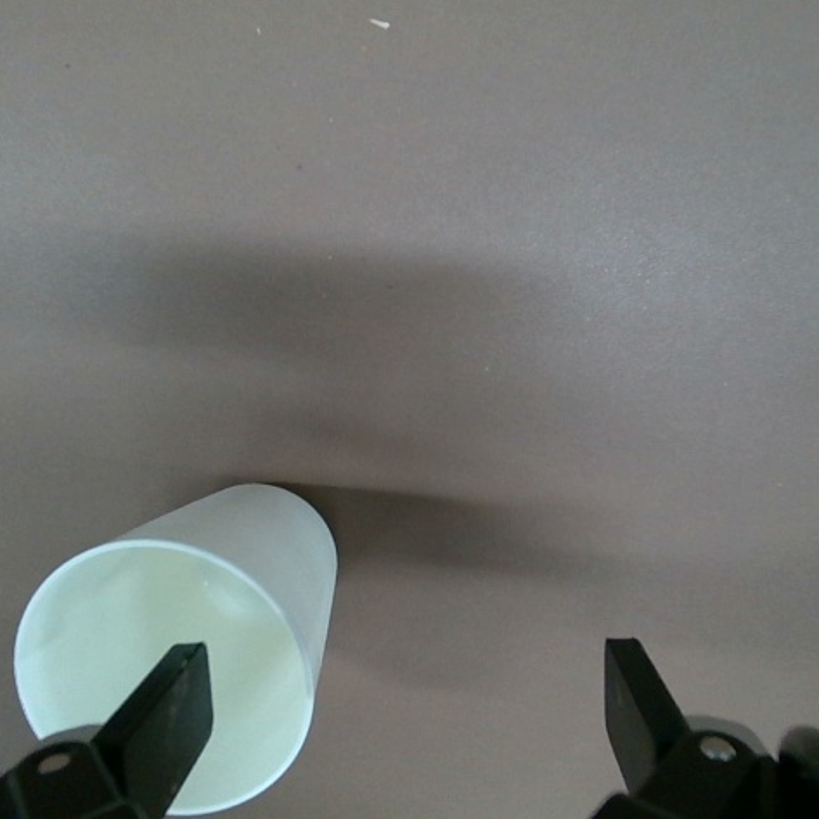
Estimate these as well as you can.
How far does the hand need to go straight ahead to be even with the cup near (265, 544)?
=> About 2.4 centimeters
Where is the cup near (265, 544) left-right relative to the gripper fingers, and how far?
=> Left: 4.0 centimeters
